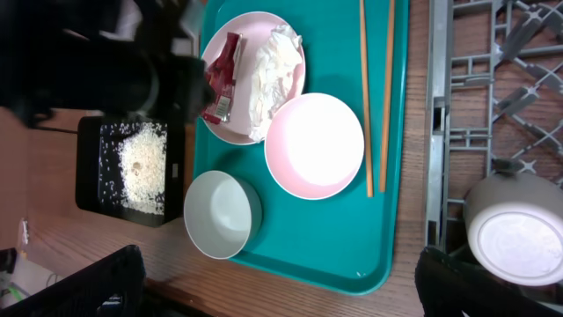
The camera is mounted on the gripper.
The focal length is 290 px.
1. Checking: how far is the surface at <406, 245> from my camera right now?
approx. 31.7 cm
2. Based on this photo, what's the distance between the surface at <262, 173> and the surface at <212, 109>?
approx. 12.1 cm
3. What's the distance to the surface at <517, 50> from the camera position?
approx. 24.3 cm
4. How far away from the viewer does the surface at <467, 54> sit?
approx. 28.9 cm
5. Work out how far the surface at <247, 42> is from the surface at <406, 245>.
approx. 34.0 cm
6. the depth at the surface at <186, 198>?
approx. 41.3 cm
